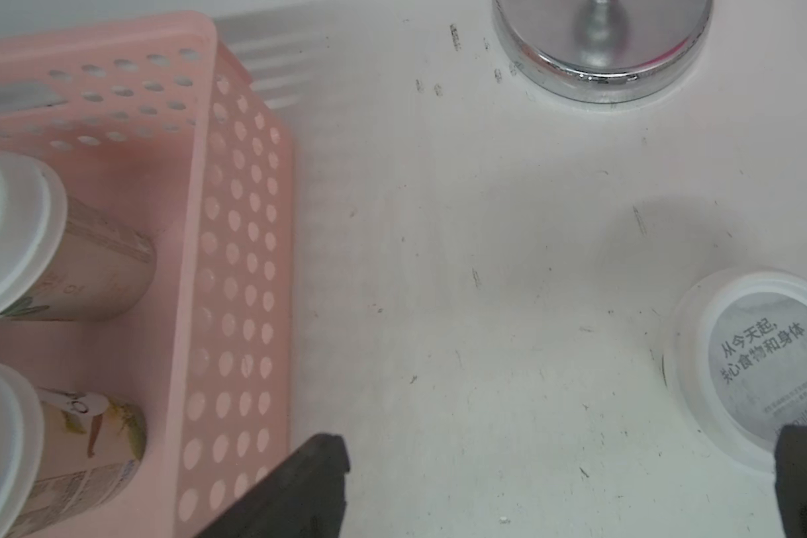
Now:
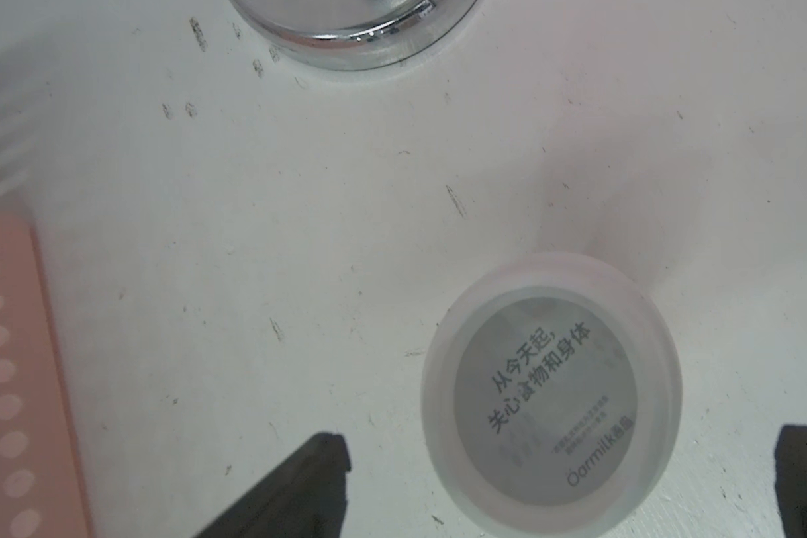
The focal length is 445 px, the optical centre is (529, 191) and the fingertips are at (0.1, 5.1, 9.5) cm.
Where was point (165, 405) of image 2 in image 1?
[371, 311]
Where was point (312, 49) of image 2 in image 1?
[550, 74]
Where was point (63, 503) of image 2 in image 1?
[280, 364]
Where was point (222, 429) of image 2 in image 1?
[414, 345]
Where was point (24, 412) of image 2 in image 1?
[275, 279]
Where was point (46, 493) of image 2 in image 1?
[275, 350]
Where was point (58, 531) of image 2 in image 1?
[276, 384]
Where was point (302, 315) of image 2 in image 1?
[499, 273]
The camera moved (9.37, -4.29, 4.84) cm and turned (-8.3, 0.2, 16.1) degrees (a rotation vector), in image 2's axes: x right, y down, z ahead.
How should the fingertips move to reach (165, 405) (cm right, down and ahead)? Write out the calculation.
Same point in image 1: (371, 311)
Lens distortion: small
With the camera's turn undone = (371, 311) rotated by (8.3, -0.2, -16.1) degrees = (404, 282)
Shift in x = 404 - 165 = 239 px
Pixels from centre = 404 - 529 = -125 px
Depth = (focal length * move right - pixels from centre * move ahead) / shift = (445 * 9.37 - (-125) * 4.84) / 239 = (4169.65 - (-605)) / 239 = 4774.65 / 239 = 20.0 cm
Right of the camera: about -16.5 cm
Down from the camera: about 9.0 cm
From the fingertips = (right, down, depth) - fingertips = (-16.5, 9.0, 20.0) - (0.1, 5.1, 9.5) = (-16.6, 3.9, 10.5) cm
Would closing now pinch that exact spot? no
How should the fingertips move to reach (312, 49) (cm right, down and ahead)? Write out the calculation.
Same point in image 1: (550, 74)
Lens distortion: small
With the camera's turn undone = (550, 74) rotated by (8.3, -0.2, -16.1) degrees = (505, 2)
Shift in x = 505 - 312 = 193 px
Pixels from centre = 505 - 529 = -24 px
Depth = (focal length * move right - pixels from centre * move ahead) / shift = (445 * 9.37 - (-24) * 4.84) / 193 = (4169.65 - (-116.16)) / 193 = 4285.81 / 193 = 22.2 cm
Right of the camera: about -10.9 cm
Down from the camera: about -6.6 cm
From the fingertips = (right, down, depth) - fingertips = (-10.9, -6.6, 22.2) - (0.1, 5.1, 9.5) = (-11.0, -11.7, 12.7) cm
Would closing now pinch that exact spot? no
